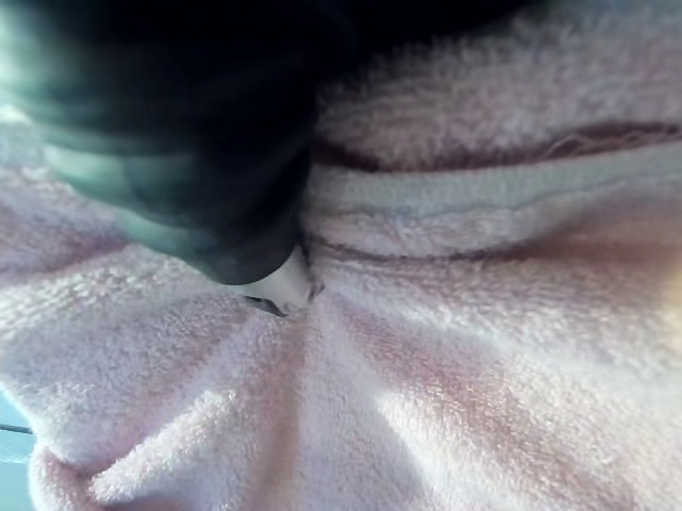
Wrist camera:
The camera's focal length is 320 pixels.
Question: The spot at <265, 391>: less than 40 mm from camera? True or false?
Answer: false

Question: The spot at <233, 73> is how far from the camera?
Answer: approx. 49 mm

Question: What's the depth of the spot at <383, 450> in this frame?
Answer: approx. 99 mm

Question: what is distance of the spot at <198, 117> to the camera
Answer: approx. 48 mm

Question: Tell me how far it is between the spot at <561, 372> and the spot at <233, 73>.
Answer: approx. 106 mm

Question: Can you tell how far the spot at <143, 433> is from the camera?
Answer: approx. 97 mm

